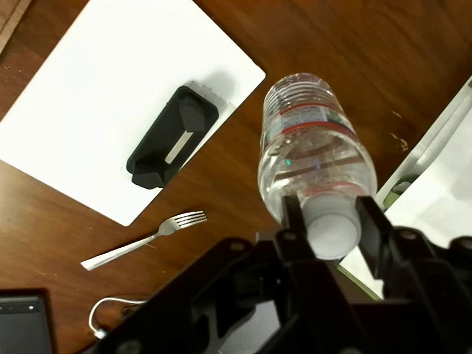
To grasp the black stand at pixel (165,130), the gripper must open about 63 millimetres.
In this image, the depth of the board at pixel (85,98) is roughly 433 millimetres.
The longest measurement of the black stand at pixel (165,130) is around 150 millimetres.
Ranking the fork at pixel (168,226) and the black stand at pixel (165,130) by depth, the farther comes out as the fork.
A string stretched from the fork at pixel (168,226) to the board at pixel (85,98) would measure 217 millimetres.
